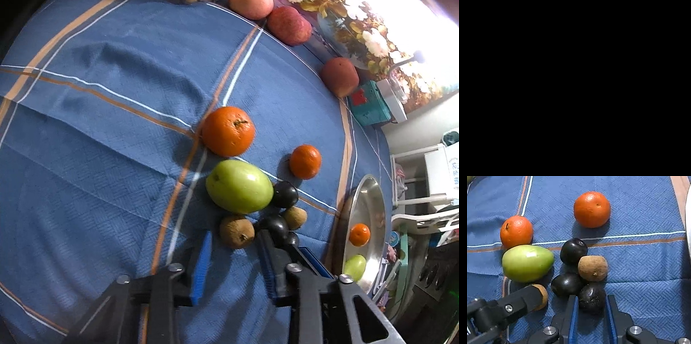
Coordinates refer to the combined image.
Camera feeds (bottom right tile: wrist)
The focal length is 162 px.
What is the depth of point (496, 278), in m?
0.176
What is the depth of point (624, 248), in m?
0.152
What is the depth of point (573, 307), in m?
0.105
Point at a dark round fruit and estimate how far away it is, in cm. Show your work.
Location: (592, 295)
Opposite edges: (588, 312), (594, 283)
Size in the image = √((594 − 588)² + (312 − 283)²) = 30 px
Real size ≈ 2.4 cm
Distance from the camera = focal length × real size / size in the image = 162 × 2.4 / 30 = 13.0 cm
